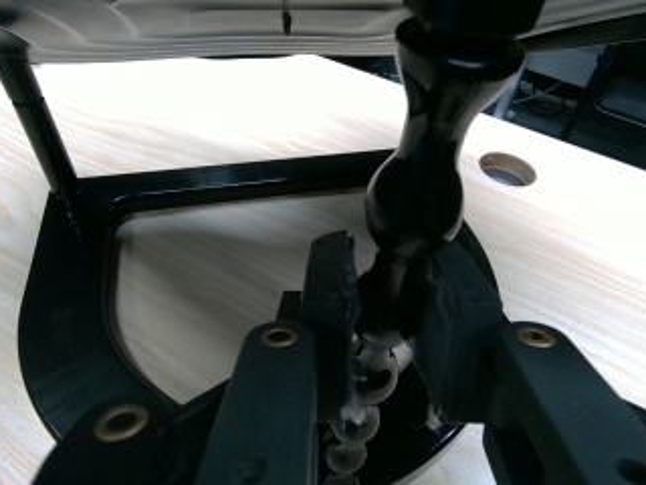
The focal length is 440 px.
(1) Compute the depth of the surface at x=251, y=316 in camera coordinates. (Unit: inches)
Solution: 9.9 in.
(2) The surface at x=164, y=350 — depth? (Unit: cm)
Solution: 23.3 cm.
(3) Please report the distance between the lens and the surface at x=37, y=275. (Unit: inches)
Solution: 9.6 in.
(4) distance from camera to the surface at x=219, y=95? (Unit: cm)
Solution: 42.5 cm.
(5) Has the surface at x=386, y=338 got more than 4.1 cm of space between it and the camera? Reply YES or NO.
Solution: YES.
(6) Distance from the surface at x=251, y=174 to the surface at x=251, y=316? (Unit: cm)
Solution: 11.7 cm.
